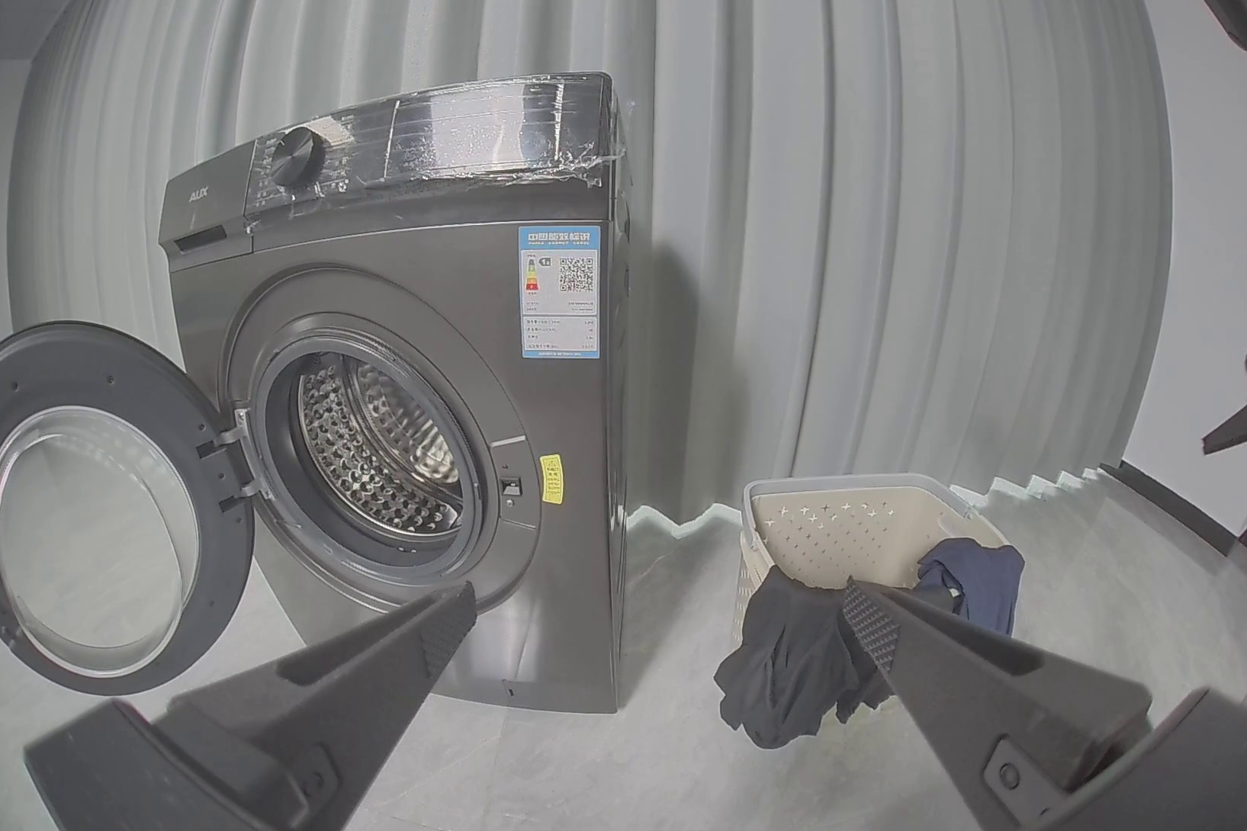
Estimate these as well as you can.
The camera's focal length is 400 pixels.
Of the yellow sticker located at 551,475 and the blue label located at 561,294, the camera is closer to the blue label.
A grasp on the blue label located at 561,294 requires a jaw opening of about 6.7cm.
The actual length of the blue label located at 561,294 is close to 11.0cm.
